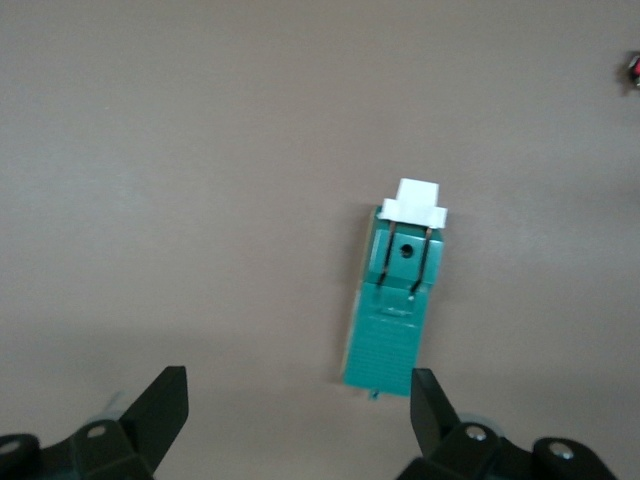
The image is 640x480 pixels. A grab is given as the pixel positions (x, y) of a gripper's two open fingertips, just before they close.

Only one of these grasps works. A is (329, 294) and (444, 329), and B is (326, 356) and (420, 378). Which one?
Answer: A

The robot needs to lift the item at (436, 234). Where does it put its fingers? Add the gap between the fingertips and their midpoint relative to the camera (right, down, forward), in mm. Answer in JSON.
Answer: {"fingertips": [[342, 277], [439, 297]], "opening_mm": 66, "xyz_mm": [45, 29, 259]}

